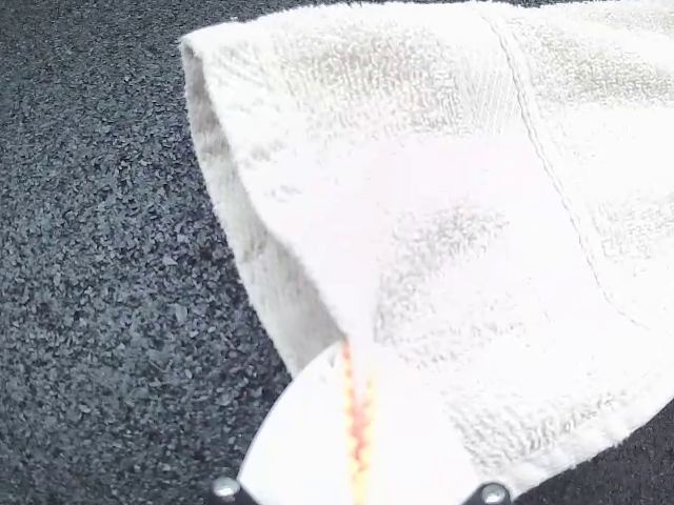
- depth reading for the spot at pixel [573, 469] (inches): 5.4
- the spot at pixel [155, 425] camera range (inches): 4.8
- depth at the spot at pixel [112, 362] (inches): 5.0
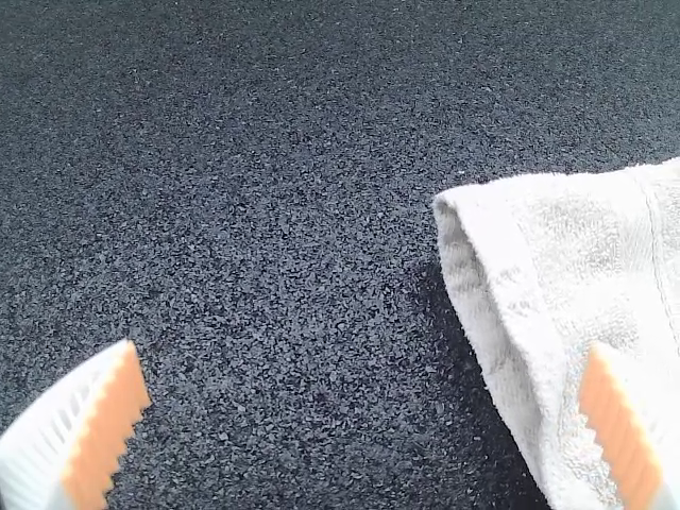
- depth reading for the towel at [595, 256] (inches): 7.4
- the spot at pixel [261, 191] camera range (inches): 8.7
- depth at the spot at pixel [534, 364] (inches): 6.2
